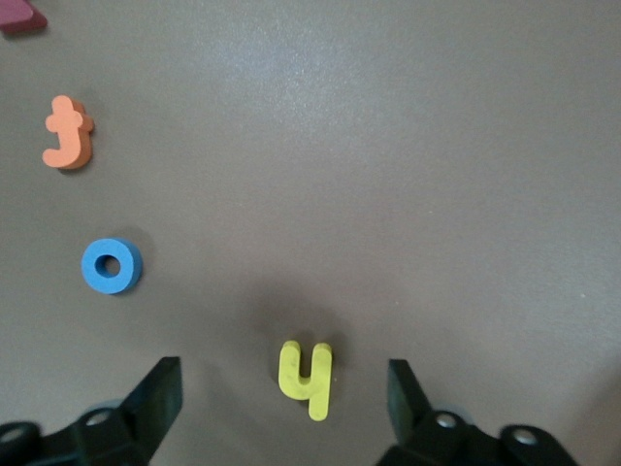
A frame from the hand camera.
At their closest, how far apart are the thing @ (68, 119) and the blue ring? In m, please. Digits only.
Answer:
0.03
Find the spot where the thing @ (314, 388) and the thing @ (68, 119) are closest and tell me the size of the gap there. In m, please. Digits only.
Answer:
0.12
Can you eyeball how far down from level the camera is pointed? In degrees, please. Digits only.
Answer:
86
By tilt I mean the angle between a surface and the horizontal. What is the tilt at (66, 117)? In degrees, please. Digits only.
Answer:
2
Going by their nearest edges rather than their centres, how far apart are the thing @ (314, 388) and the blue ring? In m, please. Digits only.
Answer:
0.07
